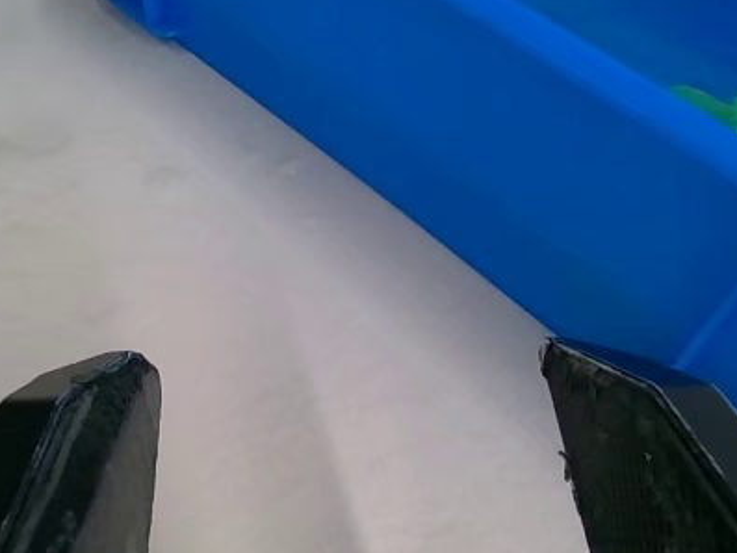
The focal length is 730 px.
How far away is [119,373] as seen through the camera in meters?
0.08

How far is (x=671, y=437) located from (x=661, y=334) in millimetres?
129

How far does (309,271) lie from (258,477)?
0.07 meters

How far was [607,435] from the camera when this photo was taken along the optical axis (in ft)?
0.26

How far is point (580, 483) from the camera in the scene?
0.09m

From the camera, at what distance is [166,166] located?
24.6 cm

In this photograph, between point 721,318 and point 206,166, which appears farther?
point 206,166

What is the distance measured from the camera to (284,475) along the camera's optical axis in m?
0.18

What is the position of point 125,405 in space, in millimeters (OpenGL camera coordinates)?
(-26, -14, -76)

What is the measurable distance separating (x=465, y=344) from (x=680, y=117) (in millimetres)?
84

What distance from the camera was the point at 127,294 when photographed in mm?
212

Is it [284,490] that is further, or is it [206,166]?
[206,166]

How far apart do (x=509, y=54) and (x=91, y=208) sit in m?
0.14

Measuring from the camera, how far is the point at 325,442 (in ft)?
0.61

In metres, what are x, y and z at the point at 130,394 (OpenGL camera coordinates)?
(-0.026, -0.013, -0.079)

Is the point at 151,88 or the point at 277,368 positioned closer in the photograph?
the point at 277,368

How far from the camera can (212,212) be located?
0.767ft

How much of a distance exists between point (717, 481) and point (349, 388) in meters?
0.14

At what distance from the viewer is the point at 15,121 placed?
10.06 inches

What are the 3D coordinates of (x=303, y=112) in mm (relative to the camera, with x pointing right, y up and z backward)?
(-22, 54, -244)

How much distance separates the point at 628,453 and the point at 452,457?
115 mm
